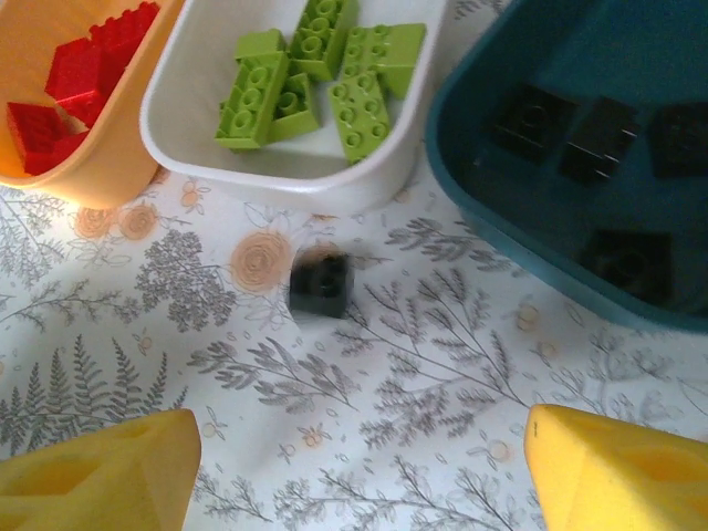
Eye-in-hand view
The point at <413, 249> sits 0.250 metres from the camera.
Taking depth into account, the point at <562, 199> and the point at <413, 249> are 0.085 metres apart.
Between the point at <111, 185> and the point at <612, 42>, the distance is 0.326 metres.
